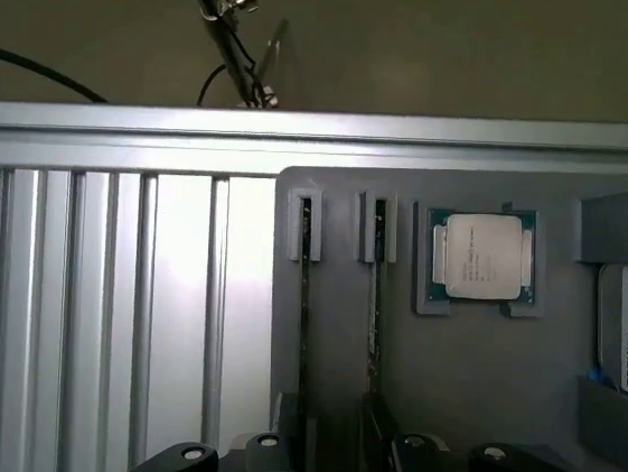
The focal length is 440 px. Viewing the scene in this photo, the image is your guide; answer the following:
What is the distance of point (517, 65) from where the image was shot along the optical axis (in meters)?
1.130

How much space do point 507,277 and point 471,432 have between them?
0.084 meters

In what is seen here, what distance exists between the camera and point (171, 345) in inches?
9.37

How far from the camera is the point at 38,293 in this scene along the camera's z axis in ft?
0.777

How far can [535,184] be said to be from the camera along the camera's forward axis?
9.35 inches

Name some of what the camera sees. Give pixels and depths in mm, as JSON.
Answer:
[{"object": "grey tray", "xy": [340, 304], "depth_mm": 232}, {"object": "table", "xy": [96, 326], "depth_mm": 237}]

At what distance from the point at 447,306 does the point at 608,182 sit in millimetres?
111

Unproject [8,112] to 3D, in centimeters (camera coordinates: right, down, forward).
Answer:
(-17.0, -6.9, 23.8)

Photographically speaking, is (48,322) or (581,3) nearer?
(48,322)

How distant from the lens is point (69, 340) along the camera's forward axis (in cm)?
23.7

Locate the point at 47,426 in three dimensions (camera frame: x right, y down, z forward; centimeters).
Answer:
(-14.7, 10.5, 23.3)

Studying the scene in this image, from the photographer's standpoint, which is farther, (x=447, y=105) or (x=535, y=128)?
(x=447, y=105)

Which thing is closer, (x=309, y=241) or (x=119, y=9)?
(x=309, y=241)

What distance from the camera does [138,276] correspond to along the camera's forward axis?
0.241 metres

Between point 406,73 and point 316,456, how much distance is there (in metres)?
1.061

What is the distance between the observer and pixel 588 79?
1.131 meters

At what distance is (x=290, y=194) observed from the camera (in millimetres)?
212

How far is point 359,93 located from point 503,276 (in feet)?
3.168
